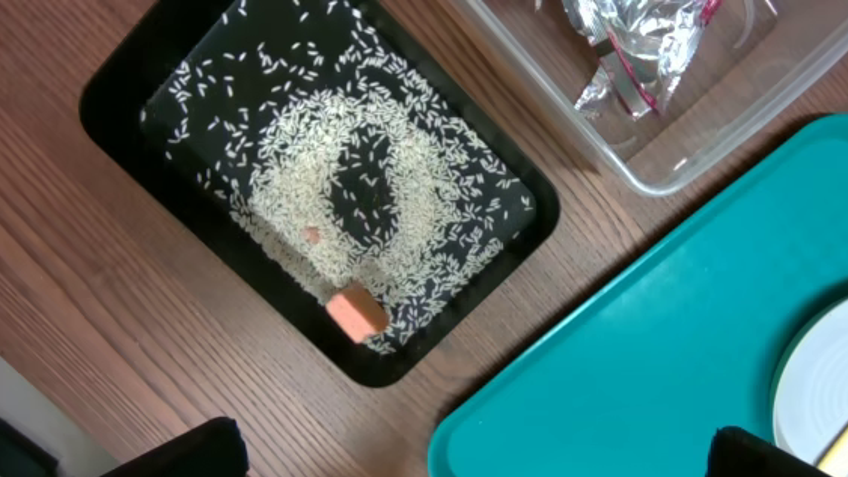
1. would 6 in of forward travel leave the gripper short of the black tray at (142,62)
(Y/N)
Y.
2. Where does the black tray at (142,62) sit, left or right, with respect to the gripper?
Left, that's it.
